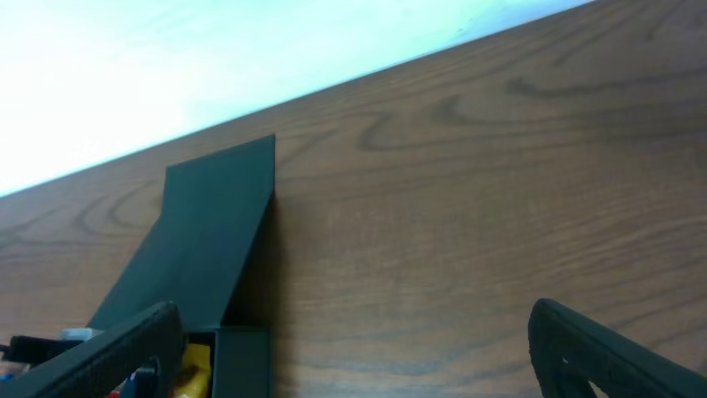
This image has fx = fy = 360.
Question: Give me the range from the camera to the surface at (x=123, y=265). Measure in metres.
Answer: 0.528 metres

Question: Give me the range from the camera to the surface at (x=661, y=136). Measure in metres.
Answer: 0.299 metres

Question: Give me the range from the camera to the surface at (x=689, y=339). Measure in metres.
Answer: 0.255 metres

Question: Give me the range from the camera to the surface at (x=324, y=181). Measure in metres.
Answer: 0.426 metres

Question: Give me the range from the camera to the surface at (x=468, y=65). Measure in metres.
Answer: 0.394 metres

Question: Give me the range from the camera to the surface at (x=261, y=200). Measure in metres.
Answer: 0.443 metres

